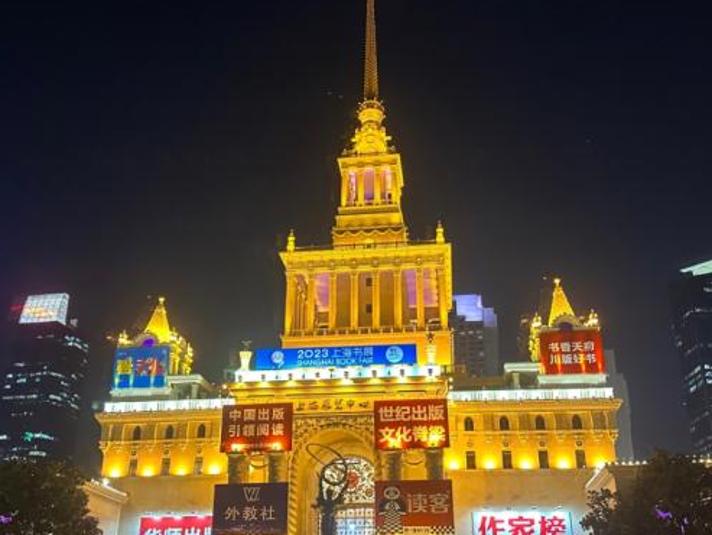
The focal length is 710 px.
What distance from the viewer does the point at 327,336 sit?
209ft

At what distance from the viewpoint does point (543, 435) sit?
5746 cm

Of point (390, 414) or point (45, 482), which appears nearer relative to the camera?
point (45, 482)

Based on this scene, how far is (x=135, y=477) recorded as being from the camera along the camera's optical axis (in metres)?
55.1

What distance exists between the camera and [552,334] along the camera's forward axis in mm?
61749

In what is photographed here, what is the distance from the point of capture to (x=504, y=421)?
58235mm

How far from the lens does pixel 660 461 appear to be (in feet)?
108

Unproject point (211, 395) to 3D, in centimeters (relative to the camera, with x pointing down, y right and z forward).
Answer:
(1265, -1419, 6829)

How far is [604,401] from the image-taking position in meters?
57.7

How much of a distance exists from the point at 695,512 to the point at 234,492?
91.0ft

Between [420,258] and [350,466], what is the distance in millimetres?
21879

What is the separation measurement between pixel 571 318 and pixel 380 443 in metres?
28.0

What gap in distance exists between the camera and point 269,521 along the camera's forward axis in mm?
44441

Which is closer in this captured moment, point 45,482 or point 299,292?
point 45,482

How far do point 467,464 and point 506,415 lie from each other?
523cm

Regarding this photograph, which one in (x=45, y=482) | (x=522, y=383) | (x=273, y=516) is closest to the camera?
(x=45, y=482)

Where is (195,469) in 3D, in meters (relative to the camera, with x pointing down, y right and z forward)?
(17.62, -13.97, 60.06)

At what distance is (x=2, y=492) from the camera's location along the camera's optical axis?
34.0 m

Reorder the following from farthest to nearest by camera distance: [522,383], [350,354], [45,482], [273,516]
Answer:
[522,383] → [350,354] → [273,516] → [45,482]

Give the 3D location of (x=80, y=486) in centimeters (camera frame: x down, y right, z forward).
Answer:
(1217, -1530, 3805)

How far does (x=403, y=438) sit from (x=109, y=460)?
94.2 ft

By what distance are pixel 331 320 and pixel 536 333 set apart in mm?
21377
